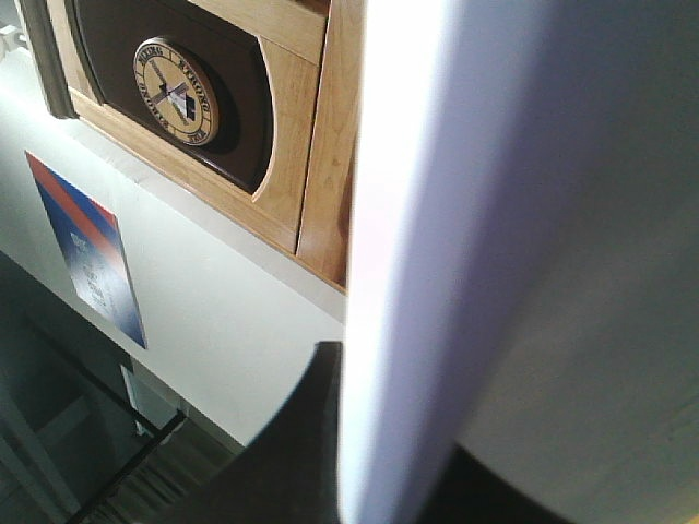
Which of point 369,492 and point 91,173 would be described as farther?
point 91,173

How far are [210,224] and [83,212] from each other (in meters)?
0.47

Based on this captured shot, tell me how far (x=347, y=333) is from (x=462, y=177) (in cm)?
3.1

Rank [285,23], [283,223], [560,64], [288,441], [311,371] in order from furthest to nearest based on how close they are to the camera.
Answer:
[283,223] → [285,23] → [311,371] → [288,441] → [560,64]

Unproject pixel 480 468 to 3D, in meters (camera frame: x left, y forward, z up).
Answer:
(-0.017, 0.071, -0.029)

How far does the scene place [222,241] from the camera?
3.338 ft

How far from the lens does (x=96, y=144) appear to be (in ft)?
3.65

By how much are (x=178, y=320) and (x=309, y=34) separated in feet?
3.06

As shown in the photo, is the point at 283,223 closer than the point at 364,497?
No

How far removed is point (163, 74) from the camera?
0.81 metres

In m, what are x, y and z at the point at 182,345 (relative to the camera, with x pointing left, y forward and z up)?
(0.436, 1.449, -0.269)

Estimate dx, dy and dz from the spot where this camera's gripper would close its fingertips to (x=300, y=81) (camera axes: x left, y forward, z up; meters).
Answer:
(0.056, 0.554, 0.235)

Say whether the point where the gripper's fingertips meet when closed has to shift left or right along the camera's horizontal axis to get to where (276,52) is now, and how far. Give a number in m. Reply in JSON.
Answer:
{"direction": "left", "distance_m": 0.086}

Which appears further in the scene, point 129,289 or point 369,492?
point 129,289

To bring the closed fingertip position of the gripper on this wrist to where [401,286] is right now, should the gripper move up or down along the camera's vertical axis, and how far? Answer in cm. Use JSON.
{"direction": "up", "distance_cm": 2.6}

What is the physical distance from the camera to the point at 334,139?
2.271 feet

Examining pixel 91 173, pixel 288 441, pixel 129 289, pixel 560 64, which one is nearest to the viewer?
pixel 560 64

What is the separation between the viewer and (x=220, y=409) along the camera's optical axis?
5.148 ft

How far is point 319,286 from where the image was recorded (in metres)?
0.92

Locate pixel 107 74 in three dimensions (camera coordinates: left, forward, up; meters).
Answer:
(0.403, 0.921, 0.289)

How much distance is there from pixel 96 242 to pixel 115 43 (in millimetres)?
666

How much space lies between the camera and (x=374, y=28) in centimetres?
5.1

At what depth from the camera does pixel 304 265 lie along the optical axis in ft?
2.98

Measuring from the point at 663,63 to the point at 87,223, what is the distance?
1290 millimetres

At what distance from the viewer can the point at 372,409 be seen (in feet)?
0.28

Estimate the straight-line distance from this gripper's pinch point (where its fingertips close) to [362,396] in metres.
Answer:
0.03

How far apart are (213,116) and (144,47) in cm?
14.2
